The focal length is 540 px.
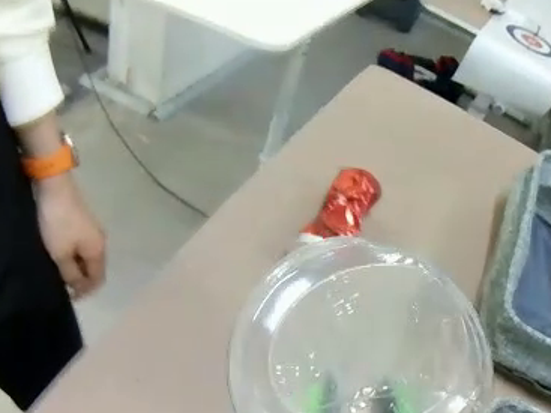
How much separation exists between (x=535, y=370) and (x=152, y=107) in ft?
5.776

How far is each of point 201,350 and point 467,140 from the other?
0.483 metres

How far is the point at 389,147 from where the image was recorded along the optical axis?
66.9cm

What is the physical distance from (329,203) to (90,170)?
4.537 ft

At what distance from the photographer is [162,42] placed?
1.776 metres

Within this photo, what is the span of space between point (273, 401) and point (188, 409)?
0.342 m

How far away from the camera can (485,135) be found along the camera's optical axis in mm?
740

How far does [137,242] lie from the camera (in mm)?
1572

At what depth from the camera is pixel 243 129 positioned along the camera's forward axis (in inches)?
78.52

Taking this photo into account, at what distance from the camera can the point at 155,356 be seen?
16.52 inches

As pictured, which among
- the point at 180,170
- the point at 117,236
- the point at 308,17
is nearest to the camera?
the point at 308,17

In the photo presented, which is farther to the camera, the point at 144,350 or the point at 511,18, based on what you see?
the point at 511,18

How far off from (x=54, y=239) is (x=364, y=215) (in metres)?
0.306

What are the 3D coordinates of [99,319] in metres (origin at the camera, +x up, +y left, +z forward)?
(-0.284, 0.464, 1.359)

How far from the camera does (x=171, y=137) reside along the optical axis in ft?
6.218

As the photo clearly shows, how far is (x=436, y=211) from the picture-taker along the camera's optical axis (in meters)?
0.605

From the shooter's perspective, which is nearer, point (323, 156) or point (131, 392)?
point (131, 392)

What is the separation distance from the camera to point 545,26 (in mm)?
1675

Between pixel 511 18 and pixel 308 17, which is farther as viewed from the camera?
pixel 511 18

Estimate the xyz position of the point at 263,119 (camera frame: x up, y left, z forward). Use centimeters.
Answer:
(33.2, 4.8, 205.9)

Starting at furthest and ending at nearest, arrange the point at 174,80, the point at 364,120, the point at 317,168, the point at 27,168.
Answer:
the point at 174,80
the point at 364,120
the point at 317,168
the point at 27,168

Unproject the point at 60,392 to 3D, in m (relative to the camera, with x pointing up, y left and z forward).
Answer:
(-0.138, 0.168, 0.381)

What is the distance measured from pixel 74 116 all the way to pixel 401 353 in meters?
1.986
